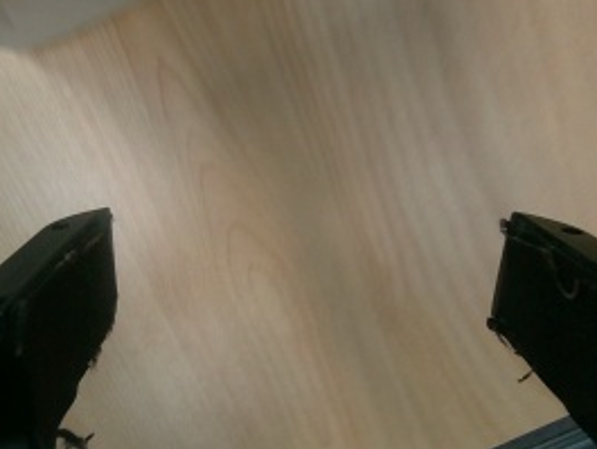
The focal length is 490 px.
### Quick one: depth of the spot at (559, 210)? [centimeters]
about 24.7 cm

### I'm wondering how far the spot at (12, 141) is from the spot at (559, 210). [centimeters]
about 25.3 cm

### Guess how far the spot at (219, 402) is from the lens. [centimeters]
about 24.0 cm

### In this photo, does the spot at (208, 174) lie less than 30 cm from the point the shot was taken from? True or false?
true

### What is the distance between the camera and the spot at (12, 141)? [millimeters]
about 196 mm

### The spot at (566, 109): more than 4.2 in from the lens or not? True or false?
true

